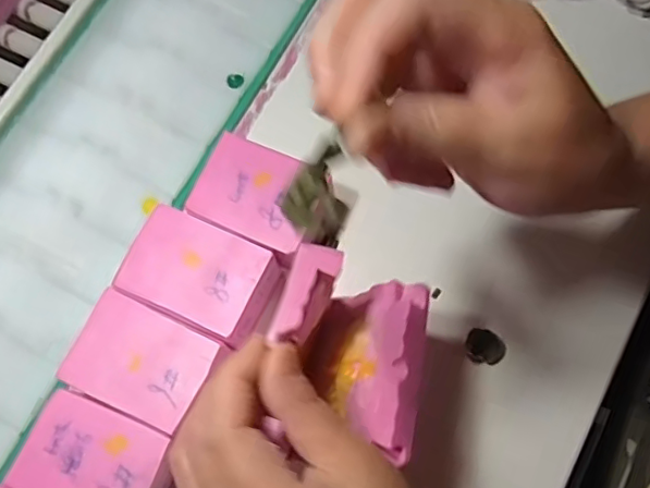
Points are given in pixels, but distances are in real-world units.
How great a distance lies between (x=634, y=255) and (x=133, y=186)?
0.290m

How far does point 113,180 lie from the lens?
0.381 metres

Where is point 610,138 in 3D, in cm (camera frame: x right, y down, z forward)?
(10.3, -3.7, 22.1)

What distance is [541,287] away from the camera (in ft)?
1.131

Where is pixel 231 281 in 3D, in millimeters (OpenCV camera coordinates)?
(-48, 21, 326)

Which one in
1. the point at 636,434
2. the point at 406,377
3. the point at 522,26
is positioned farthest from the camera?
the point at 636,434

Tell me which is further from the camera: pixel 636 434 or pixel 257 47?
pixel 257 47

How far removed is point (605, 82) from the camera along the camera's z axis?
414 millimetres

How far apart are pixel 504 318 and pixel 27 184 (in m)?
0.289

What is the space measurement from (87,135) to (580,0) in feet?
1.066

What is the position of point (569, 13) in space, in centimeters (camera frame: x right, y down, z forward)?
(16.2, -15.0, 41.4)

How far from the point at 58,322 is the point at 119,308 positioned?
51 mm

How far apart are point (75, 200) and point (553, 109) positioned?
0.279 metres

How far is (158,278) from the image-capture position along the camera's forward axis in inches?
12.97

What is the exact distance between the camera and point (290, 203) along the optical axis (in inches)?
7.69

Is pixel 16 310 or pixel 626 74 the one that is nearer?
pixel 16 310

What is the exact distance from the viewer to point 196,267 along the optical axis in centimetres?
33.0

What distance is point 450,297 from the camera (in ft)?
1.137

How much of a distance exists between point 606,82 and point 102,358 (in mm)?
357

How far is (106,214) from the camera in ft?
1.224

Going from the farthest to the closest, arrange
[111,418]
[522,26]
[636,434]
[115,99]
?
[115,99], [636,434], [111,418], [522,26]

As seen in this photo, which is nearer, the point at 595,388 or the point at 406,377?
the point at 406,377

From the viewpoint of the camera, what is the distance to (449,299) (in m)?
0.346
